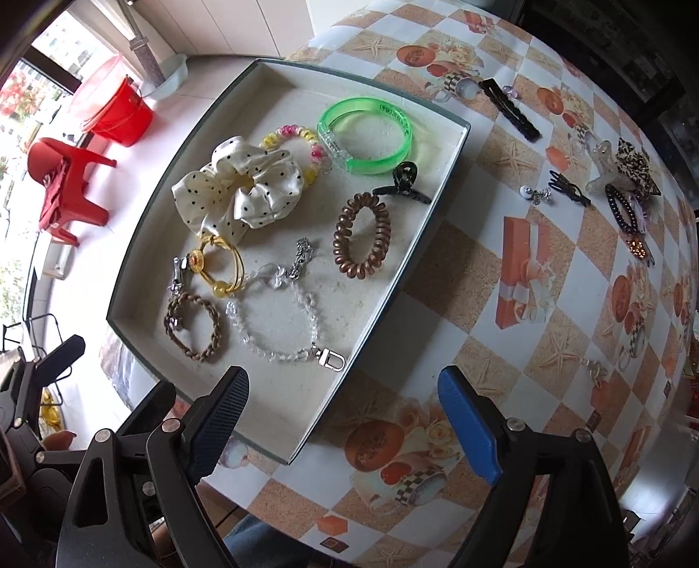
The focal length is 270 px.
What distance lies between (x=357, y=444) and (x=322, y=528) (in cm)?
11.1

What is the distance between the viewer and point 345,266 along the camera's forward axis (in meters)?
0.182

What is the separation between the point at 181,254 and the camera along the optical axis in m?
0.204

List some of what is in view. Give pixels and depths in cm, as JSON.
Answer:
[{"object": "patterned tablecloth", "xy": [459, 271], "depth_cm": 19.0}]

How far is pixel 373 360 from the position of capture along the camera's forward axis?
19.4 cm

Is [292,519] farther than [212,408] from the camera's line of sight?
Yes

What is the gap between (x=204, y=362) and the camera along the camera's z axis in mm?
201

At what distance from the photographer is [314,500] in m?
0.193

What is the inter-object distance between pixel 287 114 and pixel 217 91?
1113 millimetres

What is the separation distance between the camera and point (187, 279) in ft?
0.662

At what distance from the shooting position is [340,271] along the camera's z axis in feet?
0.608

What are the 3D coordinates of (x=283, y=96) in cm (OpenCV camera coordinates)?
(-5.7, -19.4, 20.2)

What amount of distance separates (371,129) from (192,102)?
49.51 inches

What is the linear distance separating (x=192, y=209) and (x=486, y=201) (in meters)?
0.229

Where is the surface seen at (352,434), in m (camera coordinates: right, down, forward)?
(0.008, 0.108, 0.193)

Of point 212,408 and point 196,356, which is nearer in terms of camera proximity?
point 212,408

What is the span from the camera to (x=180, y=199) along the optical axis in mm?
152

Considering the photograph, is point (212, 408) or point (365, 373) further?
point (365, 373)
